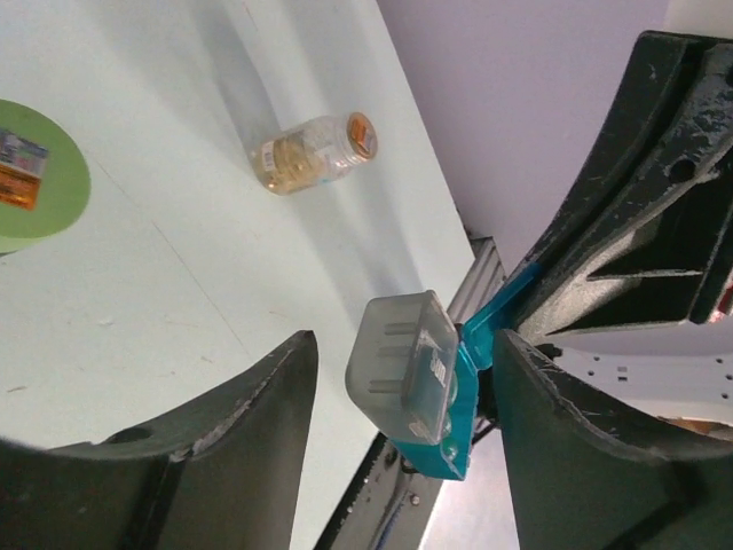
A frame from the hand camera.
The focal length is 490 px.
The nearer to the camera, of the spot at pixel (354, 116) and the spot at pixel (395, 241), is the spot at pixel (354, 116).
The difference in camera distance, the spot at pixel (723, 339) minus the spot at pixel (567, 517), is 25.0 inches.
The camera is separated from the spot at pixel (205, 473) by 2.7 inches.
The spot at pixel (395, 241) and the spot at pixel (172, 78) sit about 11.4 inches from each other.
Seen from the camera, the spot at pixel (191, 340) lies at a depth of 13.6 inches.
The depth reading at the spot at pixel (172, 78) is 14.2 inches.
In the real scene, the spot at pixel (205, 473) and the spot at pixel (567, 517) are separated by 2.2 inches, point to point.
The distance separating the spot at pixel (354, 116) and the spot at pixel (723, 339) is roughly 27.2 inches.
